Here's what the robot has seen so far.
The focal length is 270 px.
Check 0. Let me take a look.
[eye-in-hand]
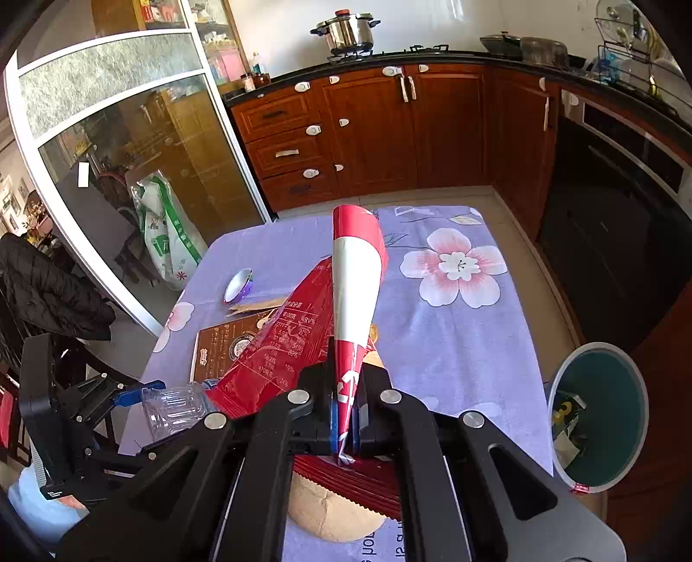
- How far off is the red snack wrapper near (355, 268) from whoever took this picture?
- About 10.1 cm.
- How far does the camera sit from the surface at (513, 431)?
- About 20.0 cm.
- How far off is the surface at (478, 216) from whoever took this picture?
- About 44.2 cm.
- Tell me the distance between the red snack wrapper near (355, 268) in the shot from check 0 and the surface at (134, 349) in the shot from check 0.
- About 151.2 cm.
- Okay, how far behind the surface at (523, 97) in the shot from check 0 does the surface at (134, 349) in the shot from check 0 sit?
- About 42.2 cm.
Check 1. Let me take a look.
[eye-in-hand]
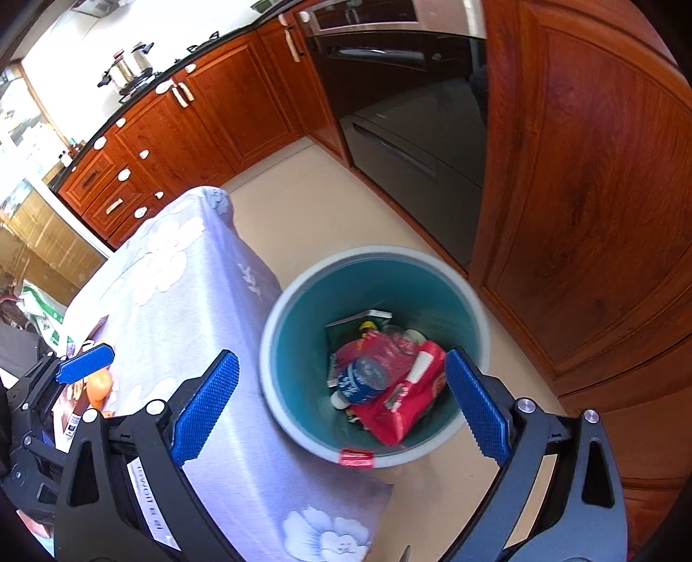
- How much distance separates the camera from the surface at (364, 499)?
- About 26.8 cm.
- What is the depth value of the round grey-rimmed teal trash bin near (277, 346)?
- About 28.1 cm.
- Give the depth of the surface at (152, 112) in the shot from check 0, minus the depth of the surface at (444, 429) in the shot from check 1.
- 49.6 cm.
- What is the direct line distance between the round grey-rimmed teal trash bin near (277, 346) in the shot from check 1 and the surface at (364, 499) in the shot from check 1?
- About 24.8 cm.
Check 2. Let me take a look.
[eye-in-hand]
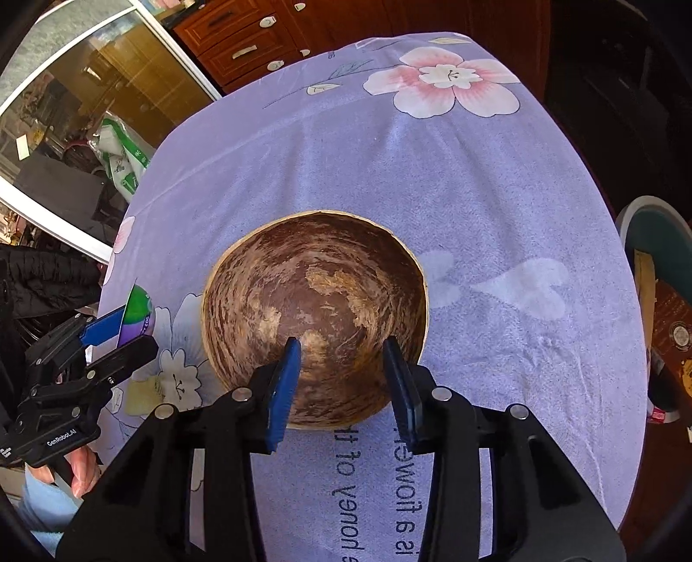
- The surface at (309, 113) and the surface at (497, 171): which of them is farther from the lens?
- The surface at (309, 113).
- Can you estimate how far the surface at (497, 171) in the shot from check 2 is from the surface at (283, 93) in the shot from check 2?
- About 27.8 cm.
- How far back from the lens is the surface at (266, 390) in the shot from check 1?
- About 24.5 cm.
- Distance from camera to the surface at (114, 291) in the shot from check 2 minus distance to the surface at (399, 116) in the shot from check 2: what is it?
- About 7.8 cm.
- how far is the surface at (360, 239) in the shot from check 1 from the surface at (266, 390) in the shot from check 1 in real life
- About 68.6 cm.
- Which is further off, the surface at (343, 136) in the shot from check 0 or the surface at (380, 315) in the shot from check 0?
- The surface at (343, 136) in the shot from check 0.
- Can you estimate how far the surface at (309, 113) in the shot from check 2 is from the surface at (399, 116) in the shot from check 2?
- About 9.9 cm.
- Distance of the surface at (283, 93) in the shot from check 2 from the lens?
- About 27.6 cm.
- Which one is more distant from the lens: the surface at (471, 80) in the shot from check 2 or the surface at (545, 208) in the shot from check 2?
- The surface at (471, 80) in the shot from check 2.
